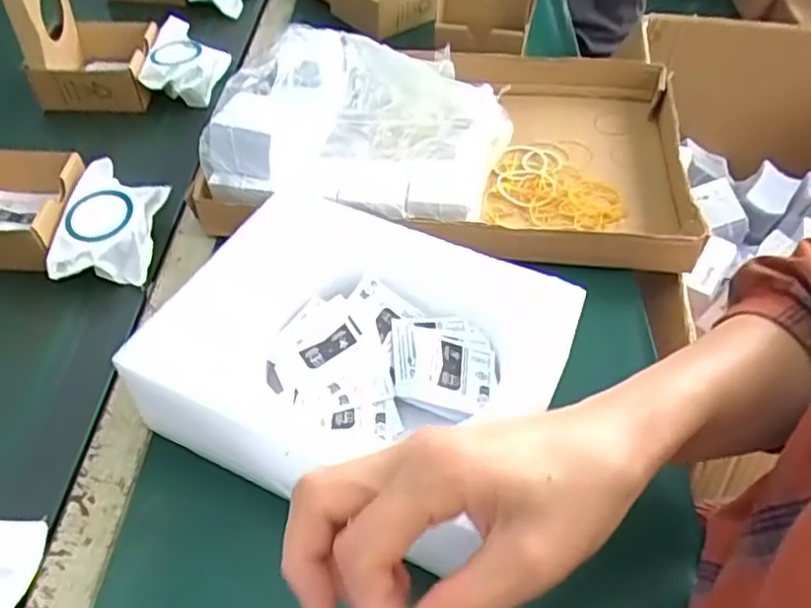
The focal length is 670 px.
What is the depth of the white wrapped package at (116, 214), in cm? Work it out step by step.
Edges: (106, 156), (74, 275)
True size ≈ 10.2 cm
Size in pixels = √((106 - 74)² + (275 - 156)²) = 123 px
Distance = focal length · true size / size in pixels = 670 · 10.2 / 123 = 55.6 cm
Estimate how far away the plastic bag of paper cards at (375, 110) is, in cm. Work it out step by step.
Edges: (217, 102), (504, 150)
True size ≈ 25.3 cm
Size in pixels = √((504 - 217)² + (150 - 102)²) = 291 px
Distance = focal length · true size / size in pixels = 670 · 25.3 / 291 = 58.3 cm
